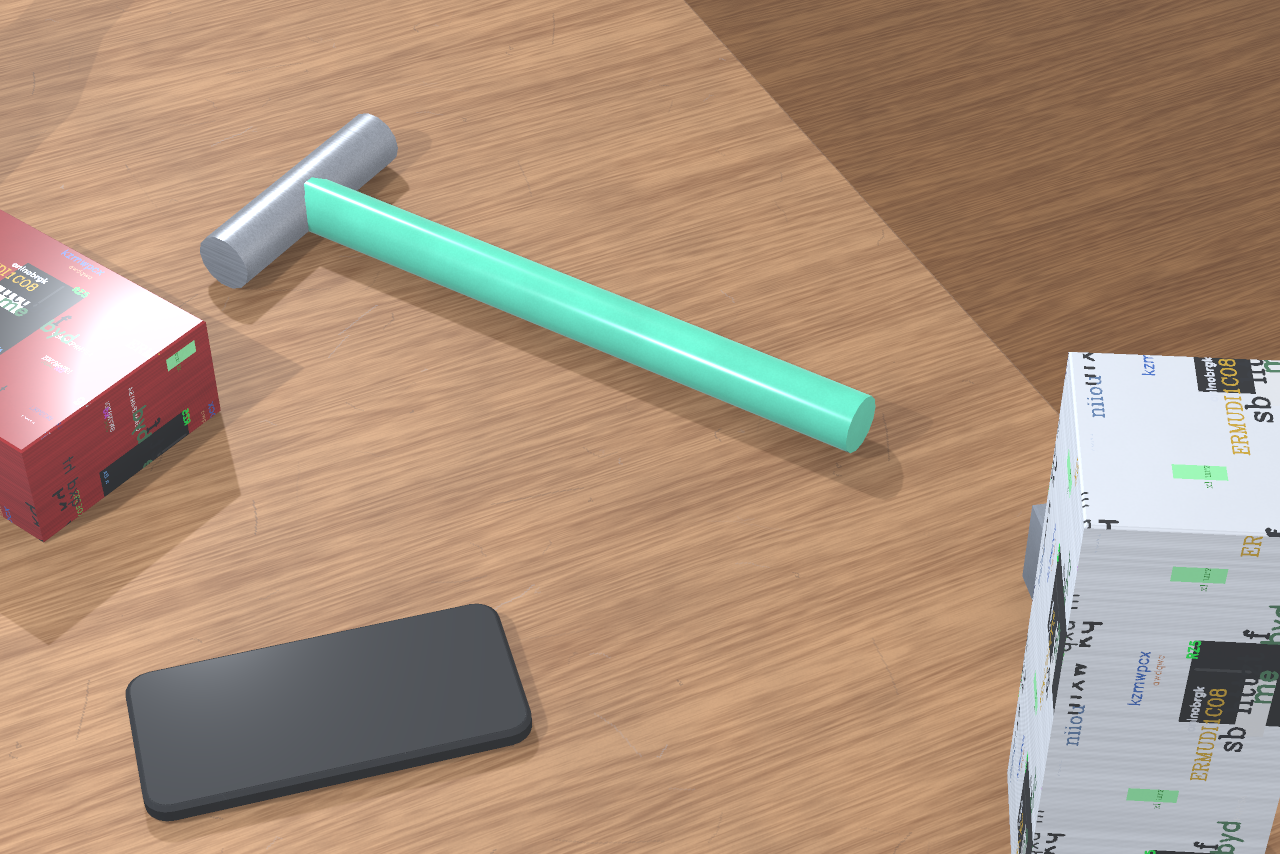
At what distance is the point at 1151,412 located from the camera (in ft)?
2.323

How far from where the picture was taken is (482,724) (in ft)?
2.860

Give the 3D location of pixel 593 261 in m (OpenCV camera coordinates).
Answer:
(-0.021, -0.074, 1.083)

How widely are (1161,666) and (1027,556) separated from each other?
0.215 m

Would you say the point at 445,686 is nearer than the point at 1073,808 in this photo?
No

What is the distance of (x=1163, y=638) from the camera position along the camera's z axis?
0.701 metres

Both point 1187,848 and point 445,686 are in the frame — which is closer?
point 1187,848

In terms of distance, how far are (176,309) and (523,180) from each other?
209 mm

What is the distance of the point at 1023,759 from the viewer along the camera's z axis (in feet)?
2.654

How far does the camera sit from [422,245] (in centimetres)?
105.6

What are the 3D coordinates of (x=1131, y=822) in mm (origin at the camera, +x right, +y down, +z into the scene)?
(154, 124, 758)

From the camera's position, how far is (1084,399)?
0.713 metres

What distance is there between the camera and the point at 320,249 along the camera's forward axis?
1.091m

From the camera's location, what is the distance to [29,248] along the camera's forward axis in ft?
3.321

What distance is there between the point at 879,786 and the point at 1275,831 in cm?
13.8

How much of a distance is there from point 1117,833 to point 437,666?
26.3 cm

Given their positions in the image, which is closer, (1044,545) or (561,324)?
(1044,545)

